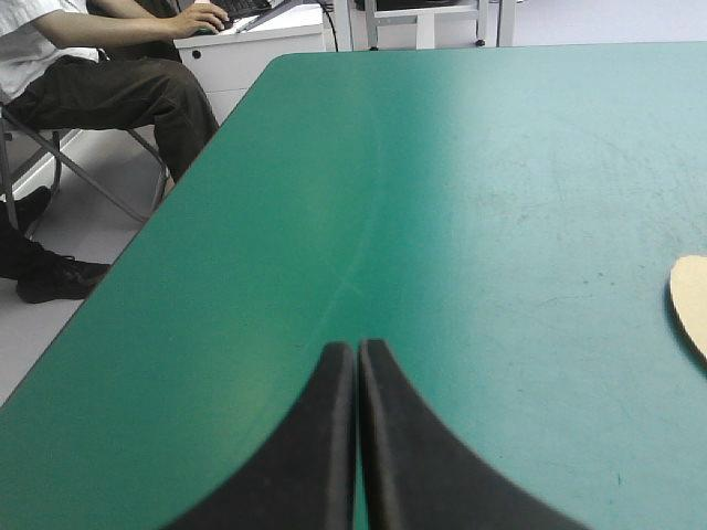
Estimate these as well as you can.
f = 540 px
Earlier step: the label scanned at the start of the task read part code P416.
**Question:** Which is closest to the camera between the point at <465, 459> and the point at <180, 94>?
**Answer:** point at <465, 459>

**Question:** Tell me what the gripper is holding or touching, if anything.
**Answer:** The gripper doesn't appear to be holding anything.

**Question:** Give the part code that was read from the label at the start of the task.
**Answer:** P416

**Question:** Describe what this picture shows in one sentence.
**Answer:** A dark gripper points over a mostly bare green tabletop with a pale, rounded object at the right edge, while a person sits at a white desk in the background.

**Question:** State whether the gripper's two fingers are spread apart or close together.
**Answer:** Close together

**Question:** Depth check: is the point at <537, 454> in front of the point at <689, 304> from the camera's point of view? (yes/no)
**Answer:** Yes.

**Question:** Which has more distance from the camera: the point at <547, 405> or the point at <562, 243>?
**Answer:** point at <562, 243>

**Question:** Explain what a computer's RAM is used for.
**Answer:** RAM temporarily holds the data and programs a computer is currently using so they can be accessed quickly.

